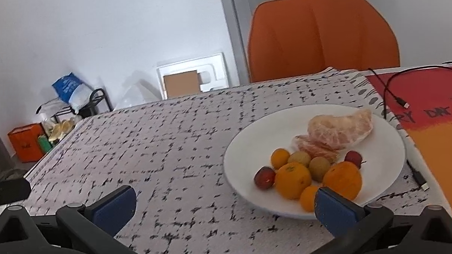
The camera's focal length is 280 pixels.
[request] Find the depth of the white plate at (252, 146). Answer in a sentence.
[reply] The photo places the white plate at (252, 146) at a depth of 346 mm.
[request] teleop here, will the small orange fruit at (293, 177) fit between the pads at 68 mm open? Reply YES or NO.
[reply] YES
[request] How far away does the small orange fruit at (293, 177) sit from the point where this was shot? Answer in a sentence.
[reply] The photo places the small orange fruit at (293, 177) at a depth of 265 mm.
